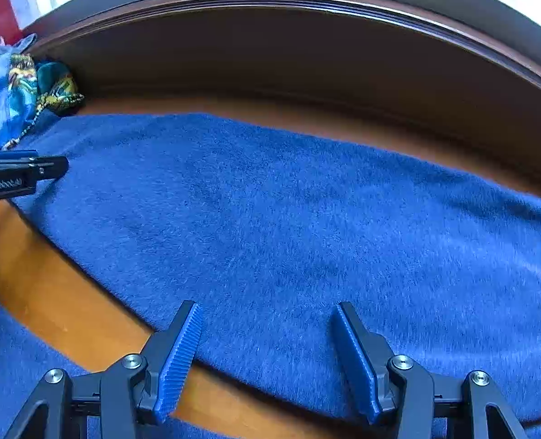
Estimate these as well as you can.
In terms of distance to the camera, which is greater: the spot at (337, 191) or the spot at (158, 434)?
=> spot at (337, 191)
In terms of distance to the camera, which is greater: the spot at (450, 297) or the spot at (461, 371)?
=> spot at (450, 297)
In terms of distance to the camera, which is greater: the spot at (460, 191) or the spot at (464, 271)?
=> spot at (460, 191)
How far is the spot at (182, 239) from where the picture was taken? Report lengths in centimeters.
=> 14.6
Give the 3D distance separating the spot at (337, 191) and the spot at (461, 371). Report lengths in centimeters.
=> 11.5
